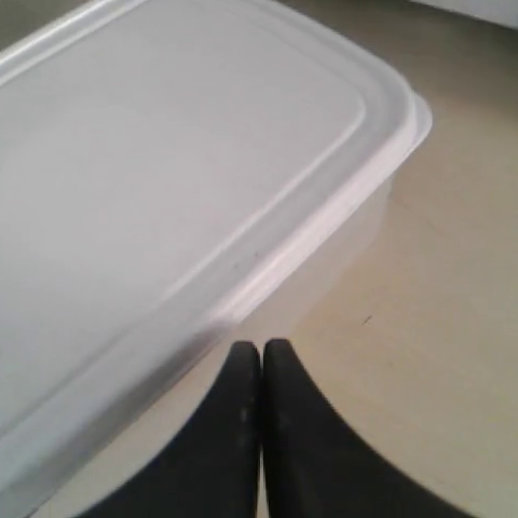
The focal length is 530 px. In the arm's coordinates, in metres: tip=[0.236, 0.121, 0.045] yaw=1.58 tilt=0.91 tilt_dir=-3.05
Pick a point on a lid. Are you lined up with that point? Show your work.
Lid: at (135, 162)
Going straight down, the gripper lands at: (276, 434)
Gap right in the picture ≈ -0.037 m
Gap up in the picture ≈ 0.067 m
Picture right, in the arm's axes = (cos(yaw), sin(yaw)) = (cos(1.58), sin(1.58)) = (-0.009, 1.000)
Picture up, in the arm's axes = (-sin(yaw), cos(yaw)) = (-1.000, -0.009)
Move = gap right · picture right + gap up · picture up = -0.037 · (-0.009, 1.000) + 0.067 · (-1.000, -0.009) = (-0.067, -0.038) m
Goal = tip + move = (0.236, 0.121) + (-0.067, -0.038) = (0.169, 0.083) m
Distance to move = √((-0.067)² + (-0.038)²) = 0.077 m
Lined up (within 0.02 m)? 0.077 ≥ 0.02, so no
